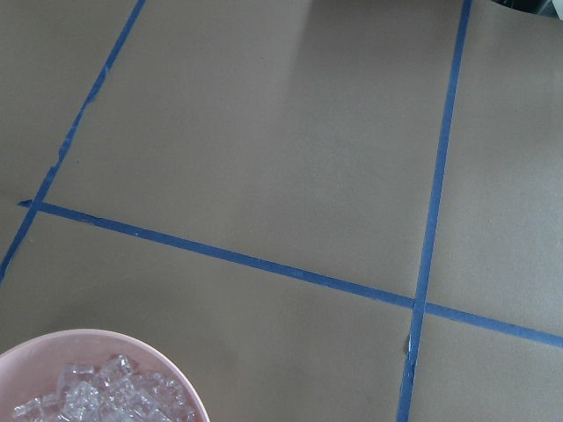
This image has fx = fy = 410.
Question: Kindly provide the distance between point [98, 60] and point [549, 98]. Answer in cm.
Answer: 53.5

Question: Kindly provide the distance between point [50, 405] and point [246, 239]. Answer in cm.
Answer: 21.5

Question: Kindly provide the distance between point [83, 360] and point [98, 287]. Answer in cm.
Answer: 8.2

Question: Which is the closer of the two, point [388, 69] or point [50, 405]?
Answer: point [50, 405]

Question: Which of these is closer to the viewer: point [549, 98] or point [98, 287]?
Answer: point [98, 287]

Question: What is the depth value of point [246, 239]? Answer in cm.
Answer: 41.2

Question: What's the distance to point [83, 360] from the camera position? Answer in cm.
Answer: 32.9

